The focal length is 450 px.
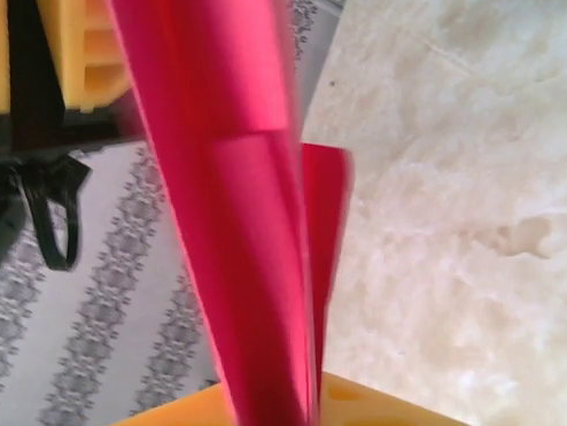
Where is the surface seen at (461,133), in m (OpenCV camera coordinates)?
(0.145, -0.064, 0.367)

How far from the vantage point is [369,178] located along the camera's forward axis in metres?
0.48

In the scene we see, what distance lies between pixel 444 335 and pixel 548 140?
14.5cm

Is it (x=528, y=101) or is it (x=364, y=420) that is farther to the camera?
(x=528, y=101)

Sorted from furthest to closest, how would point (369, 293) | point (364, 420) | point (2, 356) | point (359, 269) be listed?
point (2, 356), point (359, 269), point (369, 293), point (364, 420)

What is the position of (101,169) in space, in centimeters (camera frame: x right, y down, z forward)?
(-26.8, -6.4, 66.6)

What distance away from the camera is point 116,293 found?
680mm

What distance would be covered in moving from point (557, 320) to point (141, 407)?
63.5 cm

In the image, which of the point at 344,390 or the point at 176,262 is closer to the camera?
the point at 344,390

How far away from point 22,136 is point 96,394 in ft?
2.18

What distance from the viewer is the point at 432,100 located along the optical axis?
425mm

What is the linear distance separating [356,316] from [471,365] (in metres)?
0.14

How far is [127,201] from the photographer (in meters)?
0.68

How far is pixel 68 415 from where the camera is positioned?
0.66m

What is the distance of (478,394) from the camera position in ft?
0.88

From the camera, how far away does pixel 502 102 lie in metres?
0.34

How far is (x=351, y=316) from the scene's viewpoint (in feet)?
1.37

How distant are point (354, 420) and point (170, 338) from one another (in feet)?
2.27

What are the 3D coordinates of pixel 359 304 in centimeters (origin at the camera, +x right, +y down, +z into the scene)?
(7.0, 8.4, 41.3)

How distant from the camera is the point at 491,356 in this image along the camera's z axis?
0.27 metres

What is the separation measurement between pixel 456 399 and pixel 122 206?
54.8cm

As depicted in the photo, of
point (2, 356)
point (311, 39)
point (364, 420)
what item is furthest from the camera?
point (311, 39)

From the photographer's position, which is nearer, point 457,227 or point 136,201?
point 457,227
